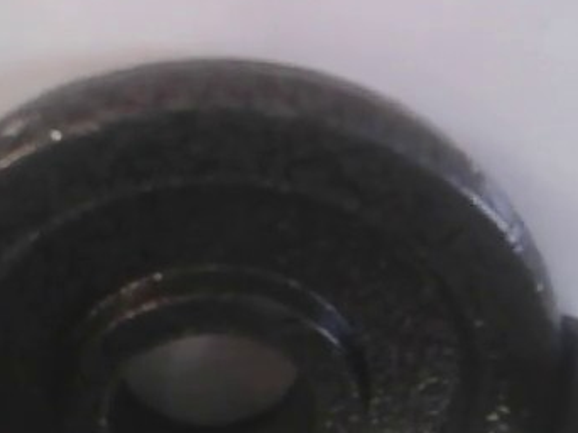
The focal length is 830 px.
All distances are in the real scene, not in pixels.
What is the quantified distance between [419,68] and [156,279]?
4.2 cm

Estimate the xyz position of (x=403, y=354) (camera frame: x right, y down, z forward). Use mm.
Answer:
(13, 16, 102)

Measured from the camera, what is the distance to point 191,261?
0.09m

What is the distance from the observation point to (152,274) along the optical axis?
0.309 feet

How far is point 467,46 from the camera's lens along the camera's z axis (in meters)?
0.11

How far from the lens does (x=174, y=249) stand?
93 millimetres

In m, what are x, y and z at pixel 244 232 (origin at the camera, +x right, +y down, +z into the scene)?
(-0.005, 0.002, 0.093)

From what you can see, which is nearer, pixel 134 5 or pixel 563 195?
pixel 134 5

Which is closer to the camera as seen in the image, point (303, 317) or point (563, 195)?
point (303, 317)

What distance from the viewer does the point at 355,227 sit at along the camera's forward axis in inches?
3.72

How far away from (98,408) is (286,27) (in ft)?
0.17

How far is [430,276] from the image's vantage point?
0.322ft

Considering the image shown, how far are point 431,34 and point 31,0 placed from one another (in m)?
0.05

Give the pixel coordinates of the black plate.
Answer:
(208, 369)

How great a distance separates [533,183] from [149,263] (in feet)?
0.18

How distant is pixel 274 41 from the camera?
0.334 ft

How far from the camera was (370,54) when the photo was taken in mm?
105

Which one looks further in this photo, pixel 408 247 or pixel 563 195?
pixel 563 195
